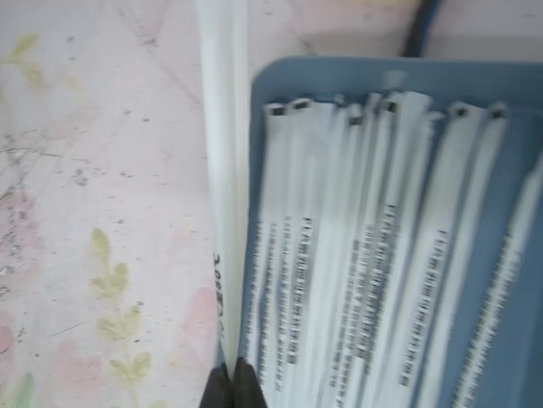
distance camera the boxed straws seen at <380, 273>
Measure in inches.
Approximately 7.7 inches.

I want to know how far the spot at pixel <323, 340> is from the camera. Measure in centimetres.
20.1 centimetres or so.

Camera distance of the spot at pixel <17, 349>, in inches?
That's 9.2 inches.

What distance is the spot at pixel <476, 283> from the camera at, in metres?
0.196 metres or so.

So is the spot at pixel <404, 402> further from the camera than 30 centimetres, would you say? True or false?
false

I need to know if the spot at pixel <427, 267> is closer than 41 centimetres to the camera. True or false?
true

